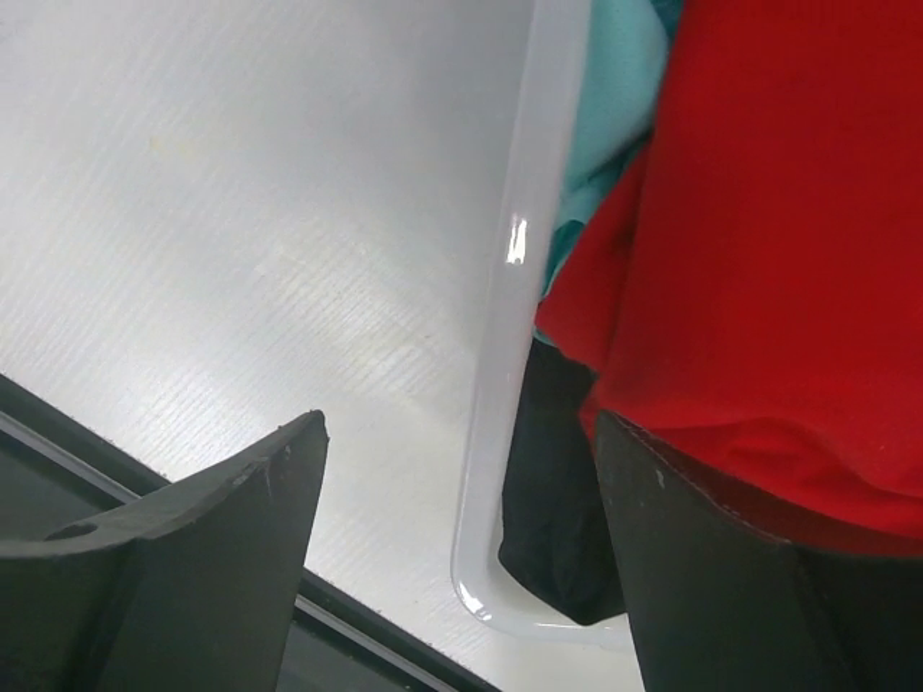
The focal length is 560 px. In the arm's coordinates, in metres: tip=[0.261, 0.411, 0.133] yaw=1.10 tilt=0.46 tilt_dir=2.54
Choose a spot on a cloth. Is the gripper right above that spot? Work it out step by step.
Cloth: at (739, 294)
Where the gripper would land: (444, 288)
Offset right in the picture ≈ 0.074 m
Offset up in the picture ≈ 0.031 m
Picture right, in the arm's axes = (cos(yaw), sin(yaw)) = (cos(1.10), sin(1.10)) = (0.454, 0.891)
Picture up, in the arm's axes = (-sin(yaw), cos(yaw)) = (-0.891, 0.454)
Move = offset right × picture right + offset up × picture up = 0.074 × (0.454, 0.891) + 0.031 × (-0.891, 0.454) = (0.006, 0.080) m
New position = tip + move = (0.261, 0.411) + (0.006, 0.080) = (0.267, 0.491) m
Length of the move = √(0.006² + 0.080²) = 0.080 m
Lined up (within 0.02 m)? 0.080 ≥ 0.02, so no
